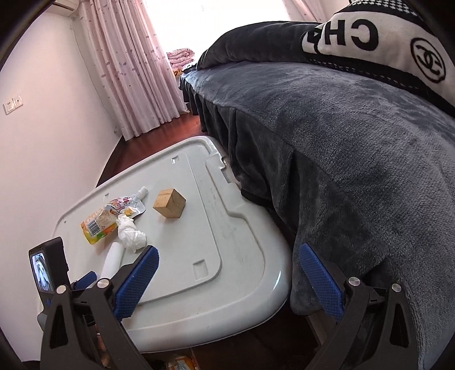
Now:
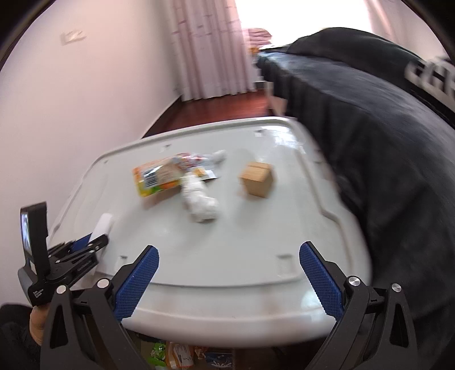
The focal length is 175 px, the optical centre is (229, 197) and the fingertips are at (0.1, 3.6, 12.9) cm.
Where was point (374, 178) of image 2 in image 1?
[263, 166]
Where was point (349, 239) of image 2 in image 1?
[256, 231]
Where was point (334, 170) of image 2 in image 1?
[233, 172]
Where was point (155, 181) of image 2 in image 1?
[97, 229]
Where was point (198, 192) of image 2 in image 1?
[126, 229]
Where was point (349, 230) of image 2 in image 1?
[255, 222]
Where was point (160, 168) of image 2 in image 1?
[98, 218]
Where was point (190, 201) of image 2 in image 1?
[122, 238]
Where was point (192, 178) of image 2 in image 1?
[123, 219]
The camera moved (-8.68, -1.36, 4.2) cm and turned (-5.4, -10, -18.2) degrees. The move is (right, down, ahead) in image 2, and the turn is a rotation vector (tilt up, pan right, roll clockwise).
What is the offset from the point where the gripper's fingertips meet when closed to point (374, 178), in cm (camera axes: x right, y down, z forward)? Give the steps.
Same point in image 1: (263, 166)
Lens distortion: too large to triangulate
Depth ~ 15.9 cm
Right of the camera ~ 17.9 cm
Down from the camera ~ -2.4 cm
Offset = (right, down, depth) - fingertips = (17.9, -2.4, 15.9) - (0.1, 3.6, 12.9) = (17.8, -6.0, 3.0) cm
Would closing now pinch that exact spot? no
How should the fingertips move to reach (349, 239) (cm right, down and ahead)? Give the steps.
Same point in image 1: (256, 231)
Lens distortion: too large to triangulate
Depth ~ 17.3 cm
Right of the camera ~ 14.6 cm
Down from the camera ~ 5.1 cm
Offset = (right, down, depth) - fingertips = (14.6, 5.1, 17.3) - (0.1, 3.6, 12.9) = (14.5, 1.5, 4.4) cm
Would closing now pinch that exact spot? no
